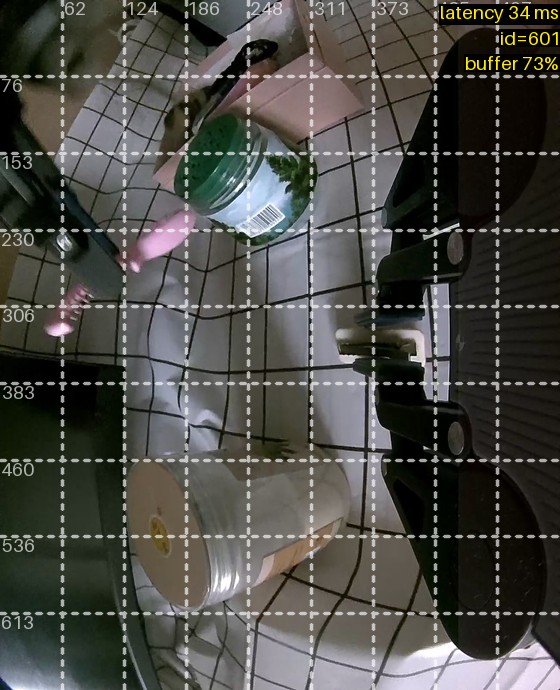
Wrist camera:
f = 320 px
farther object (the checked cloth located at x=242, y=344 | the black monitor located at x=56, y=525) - the checked cloth
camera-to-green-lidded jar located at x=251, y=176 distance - 17 centimeters
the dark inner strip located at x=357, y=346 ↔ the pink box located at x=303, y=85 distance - 19 centimeters
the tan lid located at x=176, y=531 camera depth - 10 centimeters
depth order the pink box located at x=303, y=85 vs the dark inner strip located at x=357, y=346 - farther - the pink box
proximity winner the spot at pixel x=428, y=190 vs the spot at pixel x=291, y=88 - the spot at pixel x=428, y=190
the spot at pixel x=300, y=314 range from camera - 21 centimeters
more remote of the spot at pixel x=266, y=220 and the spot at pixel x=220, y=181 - the spot at pixel x=266, y=220
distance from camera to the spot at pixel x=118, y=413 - 17 centimeters
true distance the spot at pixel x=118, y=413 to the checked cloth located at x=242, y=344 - 10 centimeters
